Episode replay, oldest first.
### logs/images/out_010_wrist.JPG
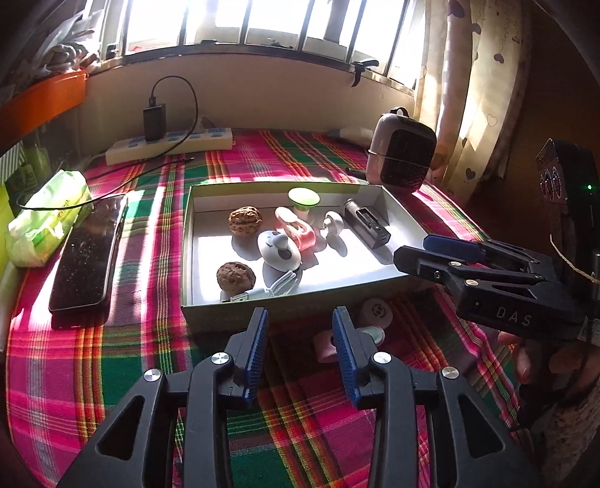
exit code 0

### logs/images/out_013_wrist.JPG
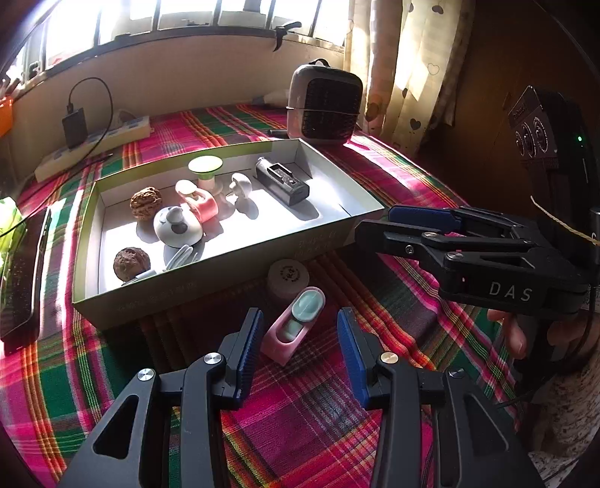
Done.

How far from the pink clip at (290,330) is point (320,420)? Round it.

6 cm

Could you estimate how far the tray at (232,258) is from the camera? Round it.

13 cm

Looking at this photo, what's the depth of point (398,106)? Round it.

69 cm

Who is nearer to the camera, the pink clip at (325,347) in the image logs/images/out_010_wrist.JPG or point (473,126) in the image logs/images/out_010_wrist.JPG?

the pink clip at (325,347) in the image logs/images/out_010_wrist.JPG

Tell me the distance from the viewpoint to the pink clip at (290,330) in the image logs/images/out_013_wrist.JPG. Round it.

12 cm

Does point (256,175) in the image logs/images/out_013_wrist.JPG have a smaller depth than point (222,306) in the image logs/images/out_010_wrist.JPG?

no

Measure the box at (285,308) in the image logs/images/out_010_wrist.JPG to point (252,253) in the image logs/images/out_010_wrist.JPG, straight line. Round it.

8 cm

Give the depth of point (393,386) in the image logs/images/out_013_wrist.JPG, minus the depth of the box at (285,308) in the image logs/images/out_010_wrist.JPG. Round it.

-9 cm

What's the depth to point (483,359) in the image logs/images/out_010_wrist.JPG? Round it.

16 cm

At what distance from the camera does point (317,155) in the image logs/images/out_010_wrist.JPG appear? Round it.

44 cm

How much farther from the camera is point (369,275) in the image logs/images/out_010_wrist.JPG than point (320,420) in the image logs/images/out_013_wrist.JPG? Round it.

11 cm

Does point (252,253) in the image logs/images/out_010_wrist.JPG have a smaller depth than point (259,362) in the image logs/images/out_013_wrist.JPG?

no

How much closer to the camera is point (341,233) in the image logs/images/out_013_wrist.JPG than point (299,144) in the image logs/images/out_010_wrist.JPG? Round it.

29 cm

